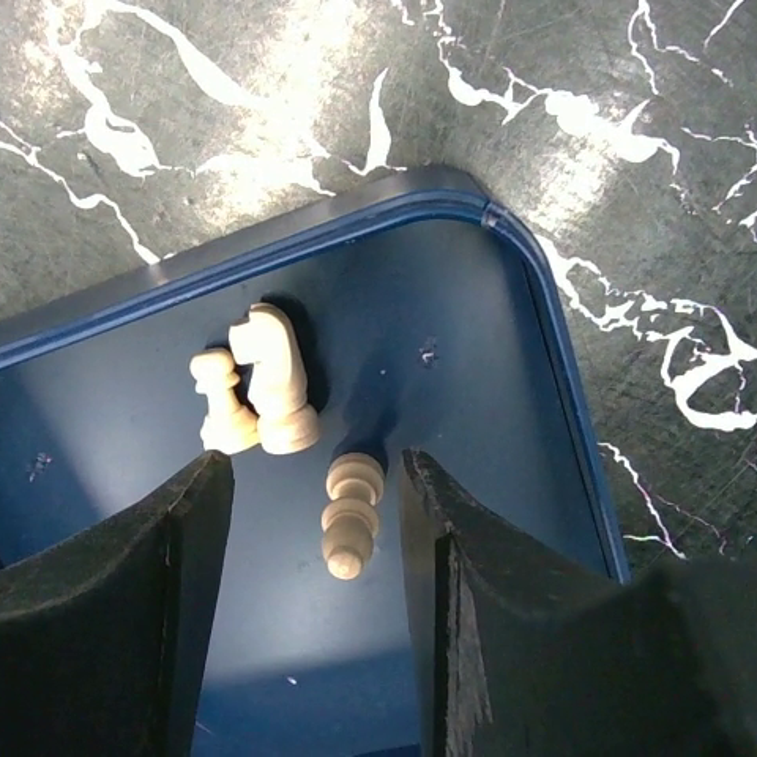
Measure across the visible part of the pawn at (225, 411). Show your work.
True size: about 2.8 cm
Opposite edges: (215, 348), (232, 452)
Apparent size = sqrt((232 - 215)^2 + (452 - 348)^2) = 105 px
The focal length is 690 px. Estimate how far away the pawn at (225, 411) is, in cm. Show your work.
Distance = focal length * true size / apparent size = 690 * 2.8 / 105 = 18.4 cm
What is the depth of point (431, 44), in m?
0.157
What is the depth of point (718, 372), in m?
0.180
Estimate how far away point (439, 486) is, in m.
0.119
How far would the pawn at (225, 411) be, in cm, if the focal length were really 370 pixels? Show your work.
Distance = focal length * true size / apparent size = 370 * 2.8 / 105 = 9.9 cm
